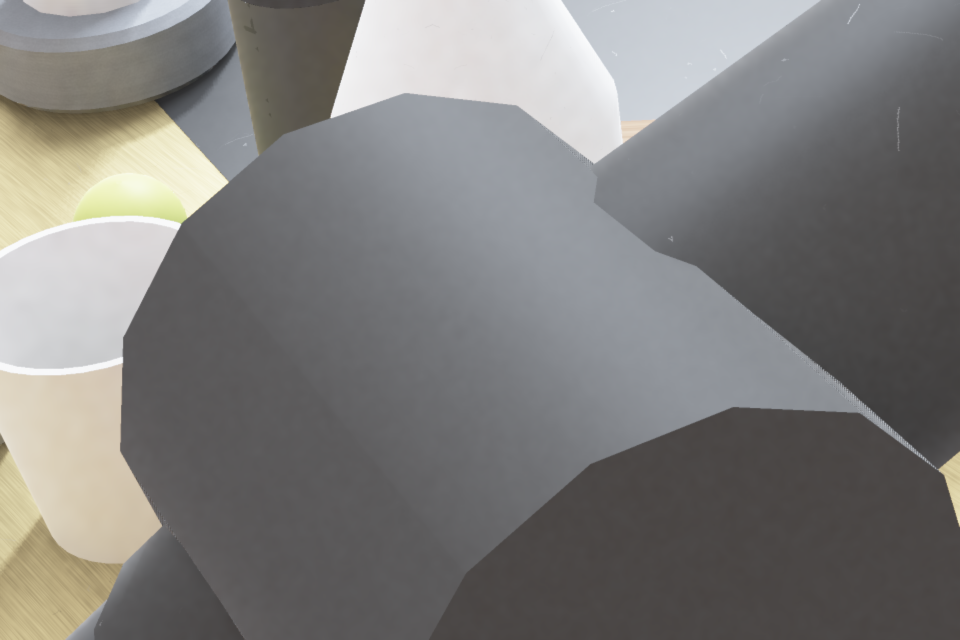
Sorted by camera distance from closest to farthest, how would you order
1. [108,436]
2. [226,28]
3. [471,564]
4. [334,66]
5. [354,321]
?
[471,564] → [354,321] → [108,436] → [334,66] → [226,28]

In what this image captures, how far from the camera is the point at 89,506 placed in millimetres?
859

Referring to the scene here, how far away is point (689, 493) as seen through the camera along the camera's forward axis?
38.5 cm

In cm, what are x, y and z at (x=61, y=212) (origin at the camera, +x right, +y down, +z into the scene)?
(-16.2, -4.2, 106.0)

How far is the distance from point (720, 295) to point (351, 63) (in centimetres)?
29.6

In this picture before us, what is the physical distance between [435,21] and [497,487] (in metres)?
0.31

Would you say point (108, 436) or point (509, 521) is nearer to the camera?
point (509, 521)

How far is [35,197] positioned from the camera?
42.21 inches

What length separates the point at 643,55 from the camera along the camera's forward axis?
43.45 inches

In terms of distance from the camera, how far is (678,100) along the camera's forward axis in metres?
1.07

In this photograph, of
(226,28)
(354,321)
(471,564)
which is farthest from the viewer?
(226,28)

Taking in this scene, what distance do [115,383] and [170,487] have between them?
1.233ft

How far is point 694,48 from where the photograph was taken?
1.10m

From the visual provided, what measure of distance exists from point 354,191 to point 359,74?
0.846 ft

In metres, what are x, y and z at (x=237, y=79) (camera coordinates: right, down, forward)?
(-0.100, -0.099, 1.130)

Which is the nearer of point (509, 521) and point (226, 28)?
point (509, 521)

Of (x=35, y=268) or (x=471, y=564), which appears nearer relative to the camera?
(x=471, y=564)

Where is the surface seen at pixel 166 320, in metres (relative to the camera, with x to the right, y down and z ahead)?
(-0.052, 0.000, 0.453)

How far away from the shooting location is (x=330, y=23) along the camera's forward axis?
93.1cm

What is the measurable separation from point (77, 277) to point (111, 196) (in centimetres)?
9.6

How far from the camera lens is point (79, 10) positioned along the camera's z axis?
1.12m

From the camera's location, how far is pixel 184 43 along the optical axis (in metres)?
1.12

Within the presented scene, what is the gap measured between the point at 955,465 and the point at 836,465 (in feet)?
1.57
